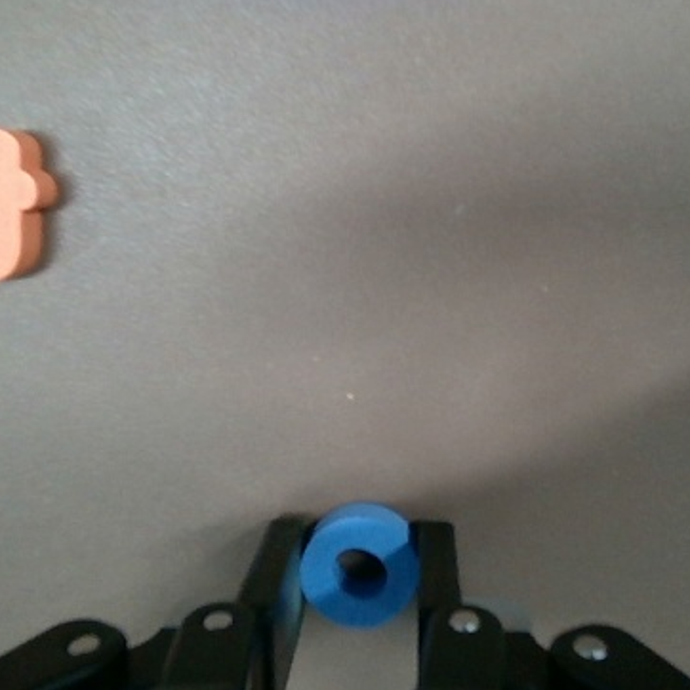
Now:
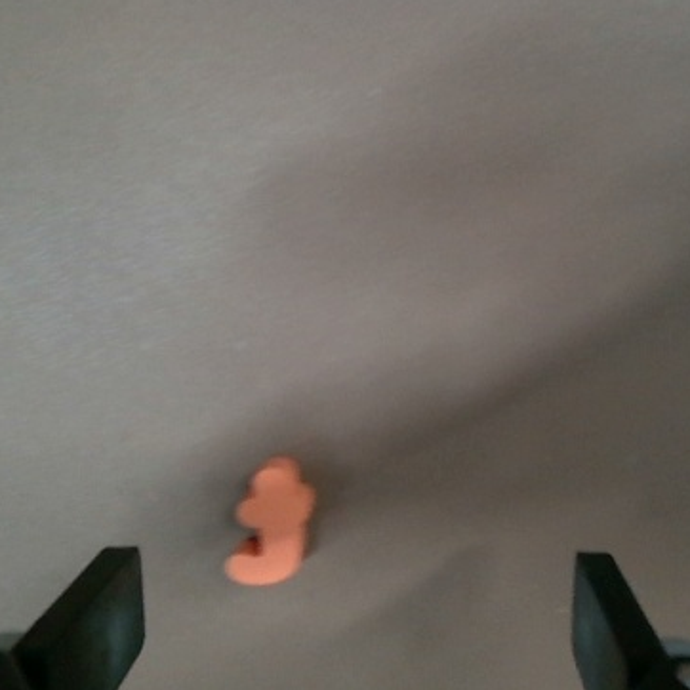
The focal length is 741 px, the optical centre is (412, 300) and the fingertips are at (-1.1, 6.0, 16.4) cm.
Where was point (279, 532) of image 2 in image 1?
out of view
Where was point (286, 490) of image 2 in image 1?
[9, 160]
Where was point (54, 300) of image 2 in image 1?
out of view
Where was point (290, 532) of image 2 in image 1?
[10, 220]
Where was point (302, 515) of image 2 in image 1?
[29, 200]
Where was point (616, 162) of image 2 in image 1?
out of view
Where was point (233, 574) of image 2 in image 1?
out of view
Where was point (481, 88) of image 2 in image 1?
out of view
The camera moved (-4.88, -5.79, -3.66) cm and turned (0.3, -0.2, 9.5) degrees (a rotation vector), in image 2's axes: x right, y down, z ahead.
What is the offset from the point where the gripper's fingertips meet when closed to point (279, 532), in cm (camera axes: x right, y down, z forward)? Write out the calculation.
Same point in image 1: out of view, so can't triangulate
Depth by eye ≈ 17.8 cm
Right of the camera = (x − centre x) × depth / focal length = (279 − 412) × 17.8 / 741 = -3.2 cm
Down from the camera = (y − centre y) × depth / focal length = (532 − 300) × 17.8 / 741 = 5.6 cm
Offset = (right, down, depth) − fingertips = (-3.2, 5.6, 17.8) − (-1.1, 6.0, 16.4) = (-2.1, -0.4, 1.4) cm
Between the fingers? maybe
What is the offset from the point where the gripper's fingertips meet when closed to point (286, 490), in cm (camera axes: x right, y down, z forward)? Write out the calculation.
Same point in image 1: (9, 160)
Lens distortion: small
Corrected for the turn = (9, 160) rotated by (-0.3, 0.2, -9.5) degrees = (-5, 232)
Disparity in x = -5 − 286 = -291 px
Pixels from centre = -5 − 412 = -417 px
Depth = (focal length × move right − pixels from centre × move ahead) / disparity = (741 × (-4.88) − (-417) × (-3.66)) / (-291) = (-3616.08 − 1526.22) / (-291) = -5142.3 / (-291) = 17.7 cm
Right of the camera = (x − centre x) × depth / focal length = (286 − 412) × 17.7 / 741 = -3.0 cm
Down from the camera = (y − centre y) × depth / focal length = (490 − 300) × 17.7 / 741 = 4.5 cm
Offset = (right, down, depth) − fingertips = (-3.0, 4.5, 17.7) − (-1.1, 6.0, 16.4) = (-1.9, -1.5, 1.3) cm
Between the fingers? maybe
